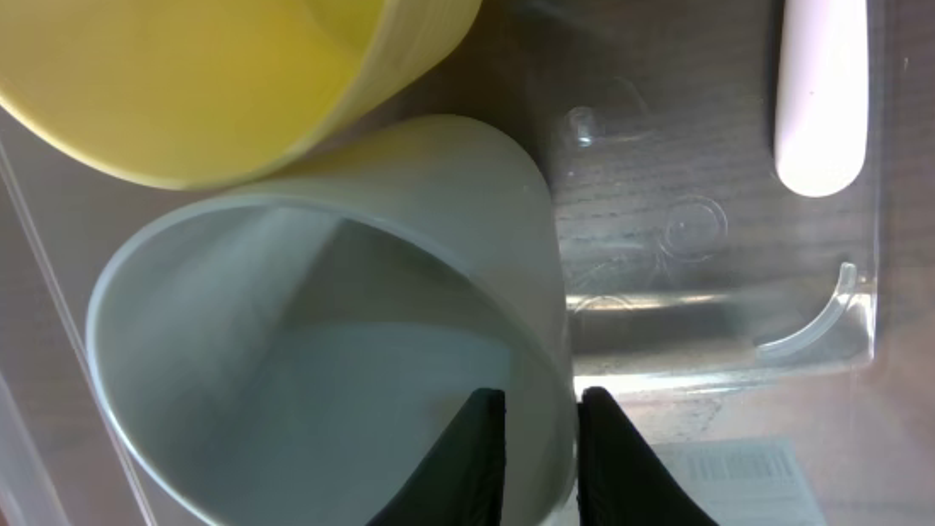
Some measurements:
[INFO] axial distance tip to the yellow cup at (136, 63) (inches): 1.1
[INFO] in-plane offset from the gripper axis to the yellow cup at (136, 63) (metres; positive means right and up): -0.067, 0.055
